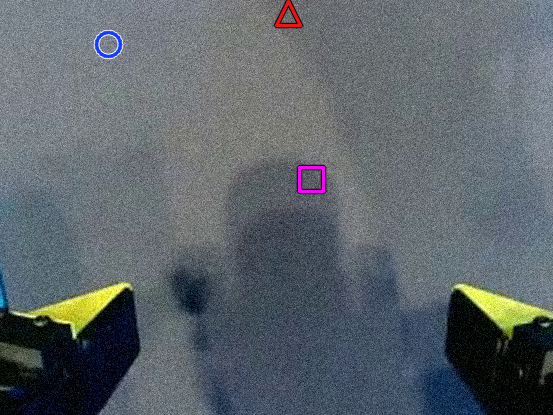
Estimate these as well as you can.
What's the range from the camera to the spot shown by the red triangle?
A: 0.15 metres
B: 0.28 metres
B
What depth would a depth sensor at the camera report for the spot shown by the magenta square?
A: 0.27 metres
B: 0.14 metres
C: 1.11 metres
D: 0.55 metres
A
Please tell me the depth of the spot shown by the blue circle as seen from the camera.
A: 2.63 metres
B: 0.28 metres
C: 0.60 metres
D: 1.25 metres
B
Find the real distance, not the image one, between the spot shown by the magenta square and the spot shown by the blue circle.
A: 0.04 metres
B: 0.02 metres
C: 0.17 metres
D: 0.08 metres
C
